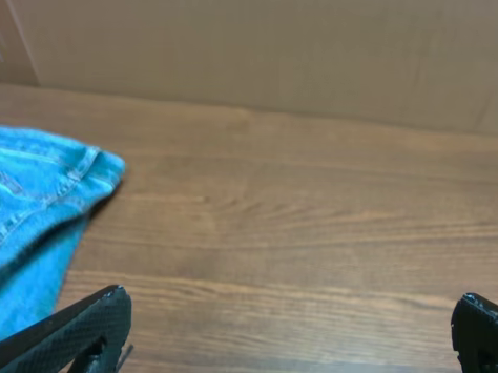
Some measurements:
How far is the waistband in front of your fingers, counting only the gripper's forward direction? Reply in plain English.
Approximately 27.7 centimetres.
gripper has to go left to reach the waistband?
Yes
Operator check: the cloth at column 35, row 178 left or right of TCP? Reply in plain English.
From what I can see, left.
How far ahead along the tool axis is the cloth from the TCP? Reply in plain English.
It's 24.2 centimetres.
